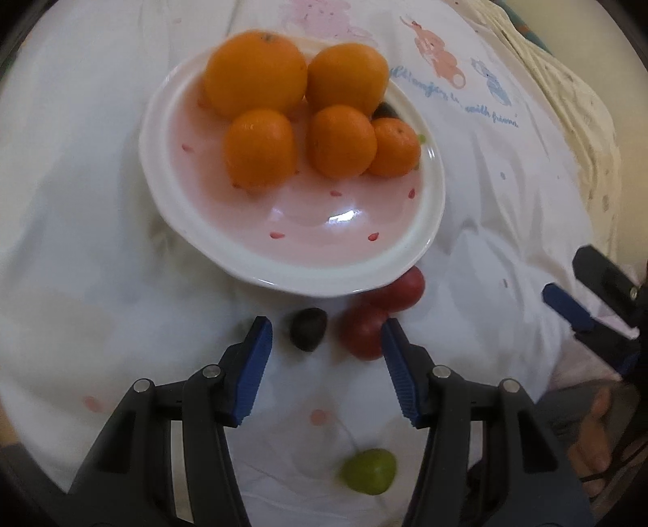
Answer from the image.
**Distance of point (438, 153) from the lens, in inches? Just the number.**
6.6

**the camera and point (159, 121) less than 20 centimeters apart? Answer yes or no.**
yes

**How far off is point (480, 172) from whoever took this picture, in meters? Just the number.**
0.211

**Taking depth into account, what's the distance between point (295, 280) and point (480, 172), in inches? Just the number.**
8.9

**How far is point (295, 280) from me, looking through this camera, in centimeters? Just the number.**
10.8

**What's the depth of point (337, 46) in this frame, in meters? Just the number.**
0.117

